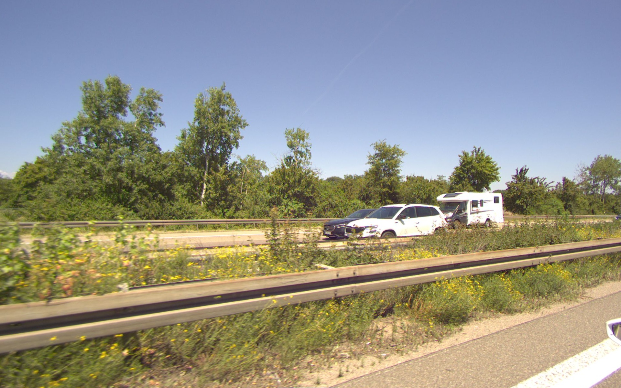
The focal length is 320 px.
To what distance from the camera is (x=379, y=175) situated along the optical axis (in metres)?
33.9

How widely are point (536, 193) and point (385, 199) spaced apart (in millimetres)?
31791

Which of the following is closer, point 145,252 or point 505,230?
point 145,252

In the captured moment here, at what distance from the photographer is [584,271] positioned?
19.9ft

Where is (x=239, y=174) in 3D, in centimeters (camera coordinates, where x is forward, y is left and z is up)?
(2673, 613, 177)

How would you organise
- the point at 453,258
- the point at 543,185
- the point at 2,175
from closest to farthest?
1. the point at 453,258
2. the point at 2,175
3. the point at 543,185

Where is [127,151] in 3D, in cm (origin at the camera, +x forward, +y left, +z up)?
(2245, 1303, 303)

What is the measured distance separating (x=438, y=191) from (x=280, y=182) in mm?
19218

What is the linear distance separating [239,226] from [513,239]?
839 inches

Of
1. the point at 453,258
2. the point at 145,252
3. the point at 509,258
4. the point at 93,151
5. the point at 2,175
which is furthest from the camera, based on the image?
the point at 93,151

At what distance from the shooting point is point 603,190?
66809 mm

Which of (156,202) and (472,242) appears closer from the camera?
(472,242)

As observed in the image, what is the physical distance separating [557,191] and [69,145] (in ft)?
218

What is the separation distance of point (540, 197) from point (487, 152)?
59.2 feet

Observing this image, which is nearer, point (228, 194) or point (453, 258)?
point (453, 258)

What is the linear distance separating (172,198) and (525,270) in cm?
2359

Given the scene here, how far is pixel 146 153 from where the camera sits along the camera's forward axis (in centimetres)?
2307

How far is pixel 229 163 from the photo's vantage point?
2586cm

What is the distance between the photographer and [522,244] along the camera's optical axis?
5514mm

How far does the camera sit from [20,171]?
45192 mm

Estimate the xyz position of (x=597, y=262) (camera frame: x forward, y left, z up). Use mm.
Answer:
(6710, -6001, -1340)

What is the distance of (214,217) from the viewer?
21634mm

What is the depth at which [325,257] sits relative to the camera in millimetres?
4108
